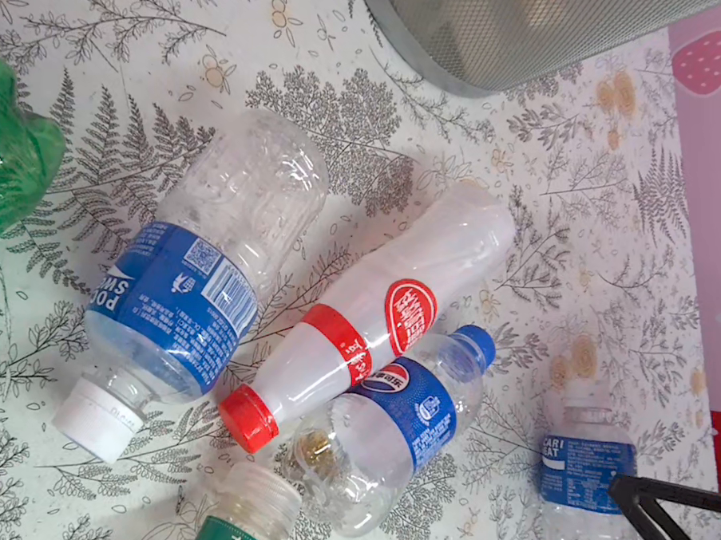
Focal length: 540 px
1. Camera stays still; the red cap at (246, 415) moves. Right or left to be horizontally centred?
Right.
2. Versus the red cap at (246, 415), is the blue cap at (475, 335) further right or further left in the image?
Right.
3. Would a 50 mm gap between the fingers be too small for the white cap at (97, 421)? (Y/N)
N.
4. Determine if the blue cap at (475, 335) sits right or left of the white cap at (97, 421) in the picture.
Right.
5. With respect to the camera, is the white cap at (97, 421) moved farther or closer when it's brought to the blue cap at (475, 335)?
Farther.
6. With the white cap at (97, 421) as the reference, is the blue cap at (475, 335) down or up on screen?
Up.
